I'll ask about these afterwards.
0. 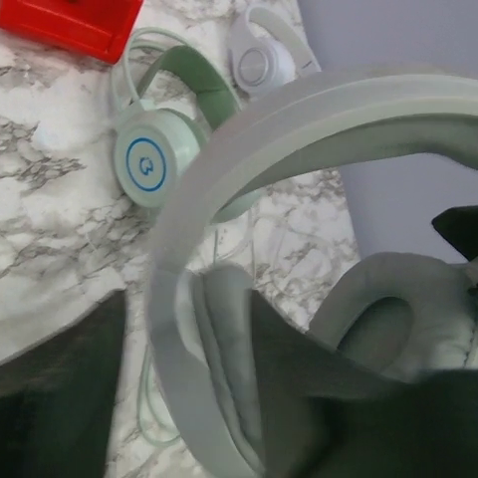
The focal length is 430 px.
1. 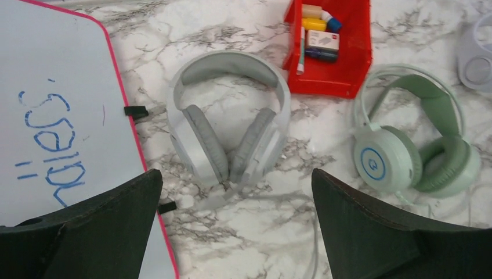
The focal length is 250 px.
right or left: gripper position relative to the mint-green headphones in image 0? Right
